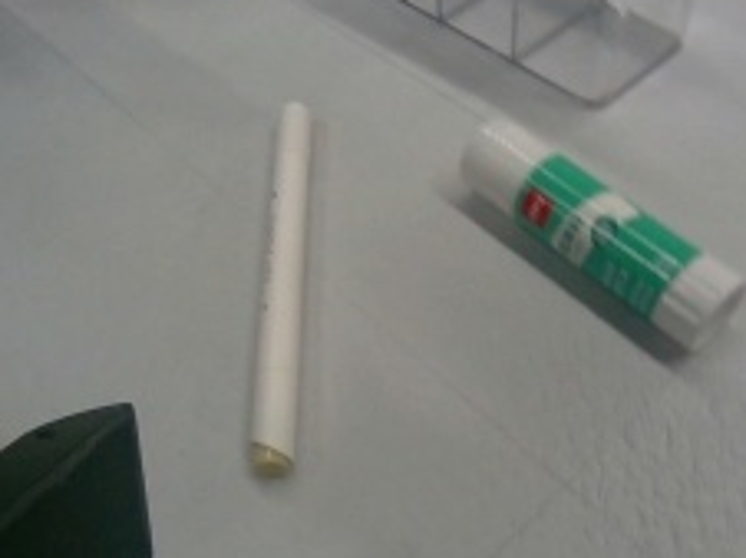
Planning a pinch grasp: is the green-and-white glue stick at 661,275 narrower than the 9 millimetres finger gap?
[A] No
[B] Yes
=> [A] No
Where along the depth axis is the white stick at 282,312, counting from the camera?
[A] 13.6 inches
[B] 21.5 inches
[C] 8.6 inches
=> [C] 8.6 inches
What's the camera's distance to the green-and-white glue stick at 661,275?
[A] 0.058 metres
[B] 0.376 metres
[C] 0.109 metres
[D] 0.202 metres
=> [D] 0.202 metres
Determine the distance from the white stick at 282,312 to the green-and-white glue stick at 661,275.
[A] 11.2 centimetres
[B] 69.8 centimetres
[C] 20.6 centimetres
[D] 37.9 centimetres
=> [A] 11.2 centimetres
